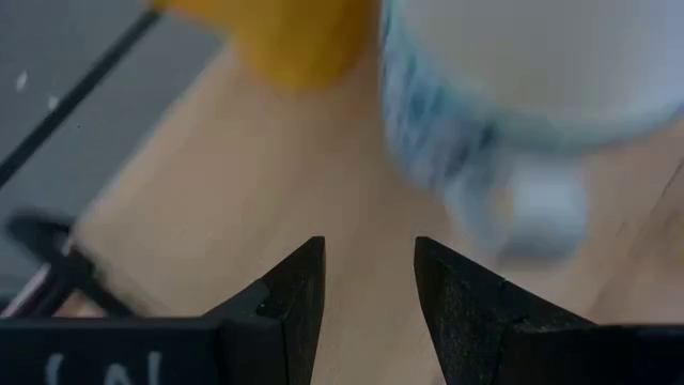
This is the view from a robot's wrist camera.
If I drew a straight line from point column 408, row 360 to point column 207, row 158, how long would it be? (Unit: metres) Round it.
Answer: 0.14 metres
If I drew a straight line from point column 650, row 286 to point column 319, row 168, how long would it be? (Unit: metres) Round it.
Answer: 0.32 metres
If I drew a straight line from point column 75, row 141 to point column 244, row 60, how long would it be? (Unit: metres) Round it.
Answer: 1.46 metres
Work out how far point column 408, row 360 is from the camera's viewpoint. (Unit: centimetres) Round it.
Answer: 16 centimetres
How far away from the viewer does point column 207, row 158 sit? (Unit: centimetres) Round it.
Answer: 19 centimetres
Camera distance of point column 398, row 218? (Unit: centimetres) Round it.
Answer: 18 centimetres
